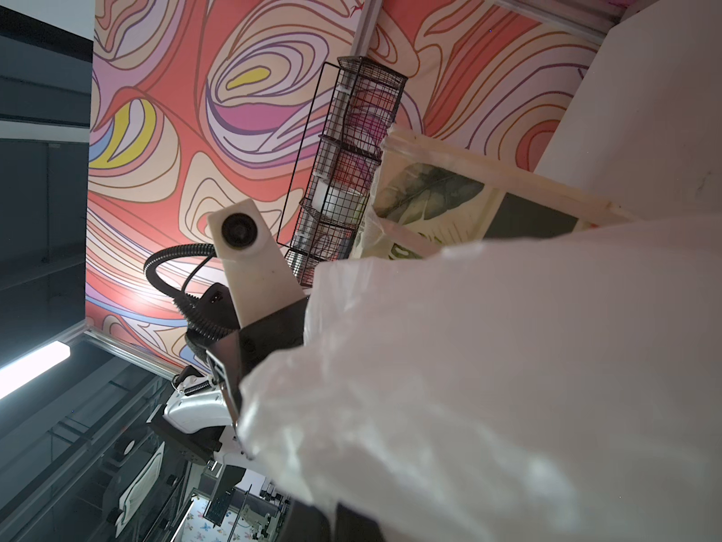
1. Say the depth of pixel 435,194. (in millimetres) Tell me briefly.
In this image, the depth of pixel 435,194 is roughly 277 mm.
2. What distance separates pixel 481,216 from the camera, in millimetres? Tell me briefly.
The distance from the camera to pixel 481,216 is 274 mm.
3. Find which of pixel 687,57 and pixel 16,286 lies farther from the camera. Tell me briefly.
For pixel 687,57 versus pixel 16,286, the deeper object is pixel 16,286.
